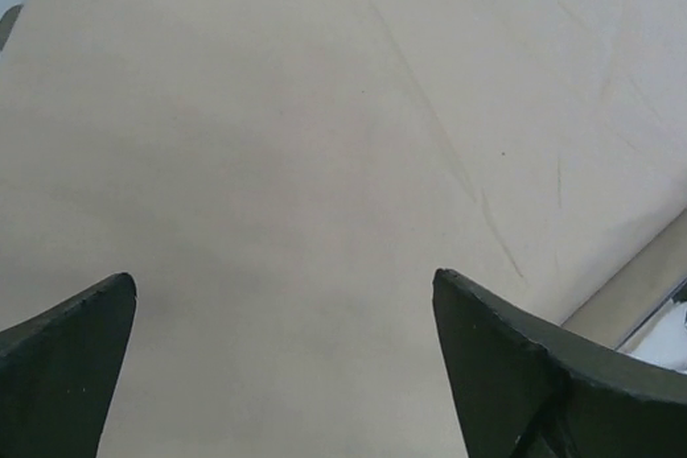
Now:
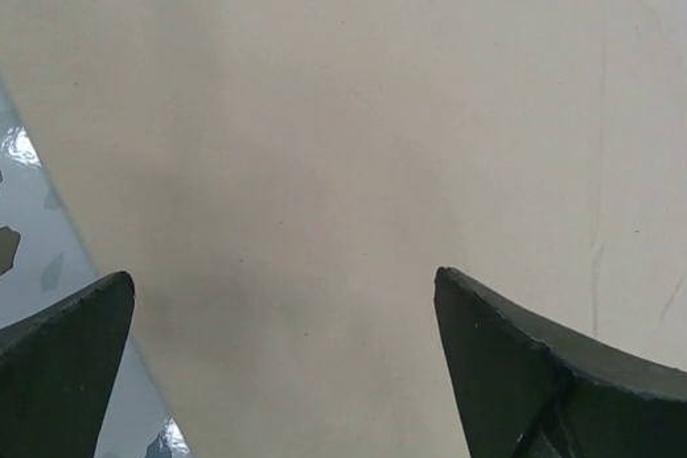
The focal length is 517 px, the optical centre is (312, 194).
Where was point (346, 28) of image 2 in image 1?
out of view
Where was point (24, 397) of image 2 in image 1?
on the gripper
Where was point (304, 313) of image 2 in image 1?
[298, 116]
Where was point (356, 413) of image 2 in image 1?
[342, 210]
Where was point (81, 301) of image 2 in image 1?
on the gripper
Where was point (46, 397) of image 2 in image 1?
on the gripper
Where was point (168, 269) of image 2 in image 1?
[175, 62]
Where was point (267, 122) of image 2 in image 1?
out of view
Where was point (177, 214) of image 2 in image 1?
[183, 12]
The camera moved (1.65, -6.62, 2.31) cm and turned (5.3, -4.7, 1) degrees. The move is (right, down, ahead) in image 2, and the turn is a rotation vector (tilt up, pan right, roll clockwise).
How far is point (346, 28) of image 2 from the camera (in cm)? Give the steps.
Match in image 1: out of view, so can't triangulate
Estimated depth ≈ 24.5 cm
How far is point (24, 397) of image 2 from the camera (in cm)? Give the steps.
Match in image 1: it moves with the camera, so can't triangulate
Estimated depth ≈ 9.0 cm
